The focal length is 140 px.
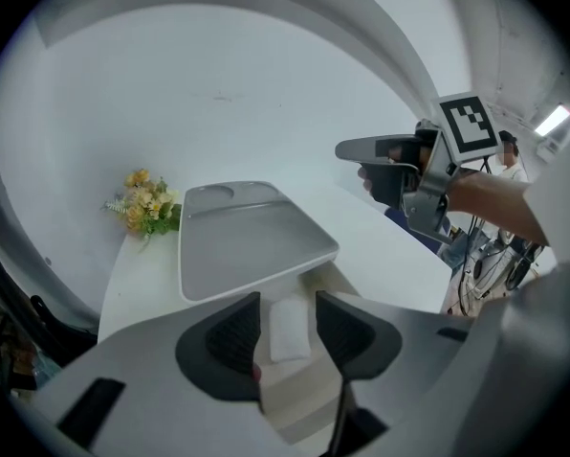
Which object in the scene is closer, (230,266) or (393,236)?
(230,266)

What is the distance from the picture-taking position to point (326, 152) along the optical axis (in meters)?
0.551

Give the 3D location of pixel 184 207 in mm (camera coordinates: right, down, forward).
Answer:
(-168, -34, 210)

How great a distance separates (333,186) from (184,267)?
0.658m

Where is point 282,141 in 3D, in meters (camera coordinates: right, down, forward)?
(-0.008, -0.296, 0.443)

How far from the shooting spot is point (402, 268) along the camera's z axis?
0.934ft

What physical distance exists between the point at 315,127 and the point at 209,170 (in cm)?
39.8

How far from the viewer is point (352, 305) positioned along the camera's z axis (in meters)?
0.071

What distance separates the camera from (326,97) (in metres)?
0.396

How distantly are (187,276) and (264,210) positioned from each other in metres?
0.151

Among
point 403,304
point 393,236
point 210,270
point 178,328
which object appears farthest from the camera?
point 393,236

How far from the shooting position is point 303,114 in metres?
0.410

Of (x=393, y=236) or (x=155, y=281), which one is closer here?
(x=155, y=281)

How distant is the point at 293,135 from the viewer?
0.446 m

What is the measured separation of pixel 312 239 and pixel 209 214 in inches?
6.24

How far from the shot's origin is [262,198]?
0.877ft

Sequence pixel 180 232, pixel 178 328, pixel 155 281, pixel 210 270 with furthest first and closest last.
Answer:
pixel 155 281 → pixel 180 232 → pixel 210 270 → pixel 178 328

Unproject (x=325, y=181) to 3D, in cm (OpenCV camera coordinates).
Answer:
(19.3, -22.1, 65.0)

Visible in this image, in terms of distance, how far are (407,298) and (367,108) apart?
0.745 metres

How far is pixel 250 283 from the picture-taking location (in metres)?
0.133

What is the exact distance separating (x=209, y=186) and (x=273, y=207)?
0.496 feet

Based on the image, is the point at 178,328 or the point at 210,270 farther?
the point at 210,270

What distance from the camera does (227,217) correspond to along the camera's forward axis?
0.208 metres
